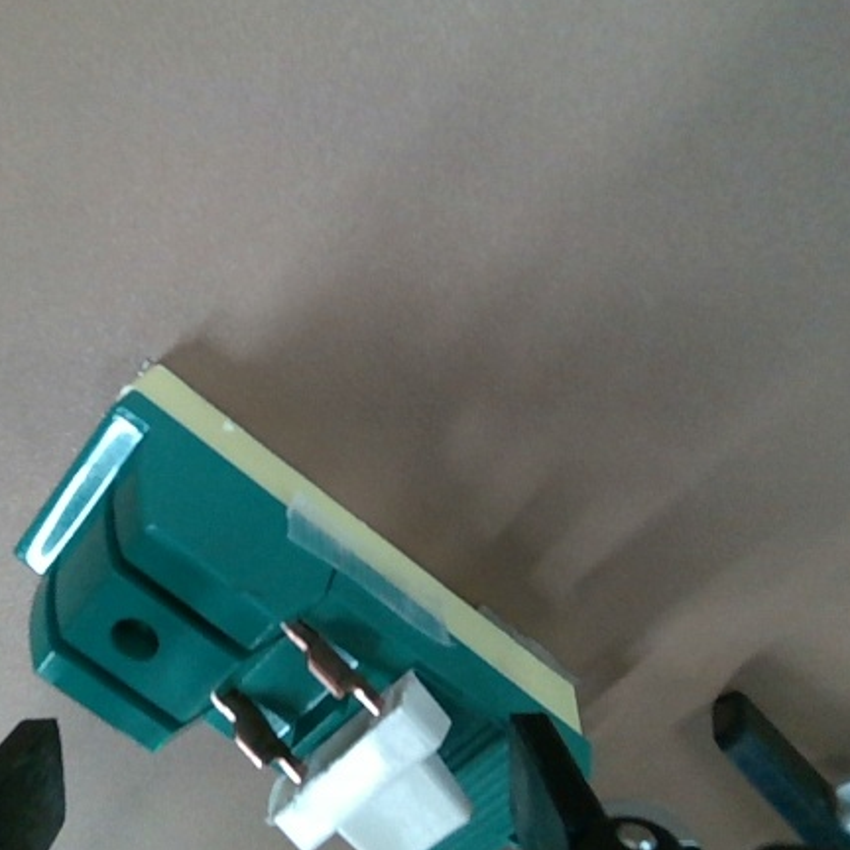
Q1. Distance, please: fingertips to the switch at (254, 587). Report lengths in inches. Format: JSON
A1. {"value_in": 2.0}

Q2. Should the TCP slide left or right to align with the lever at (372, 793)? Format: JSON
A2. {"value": "right"}

